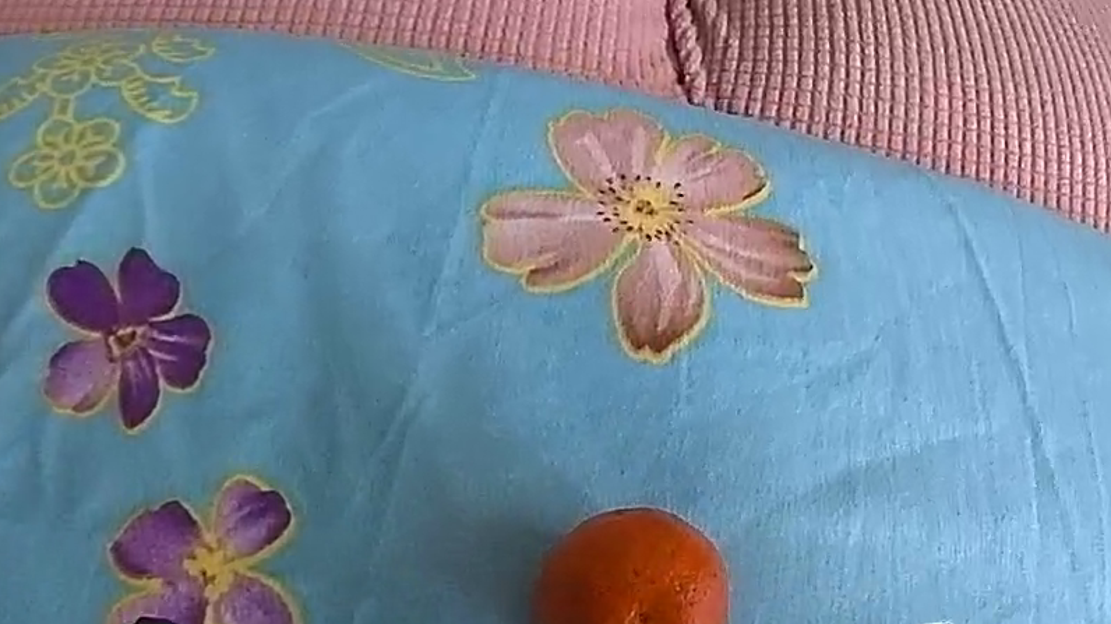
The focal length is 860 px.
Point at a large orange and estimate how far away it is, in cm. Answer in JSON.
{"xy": [628, 600], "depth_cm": 14.5}
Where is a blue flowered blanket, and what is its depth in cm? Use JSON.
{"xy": [263, 342], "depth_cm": 18.5}
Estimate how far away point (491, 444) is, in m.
0.180
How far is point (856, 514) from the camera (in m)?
0.182
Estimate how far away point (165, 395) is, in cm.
17.4
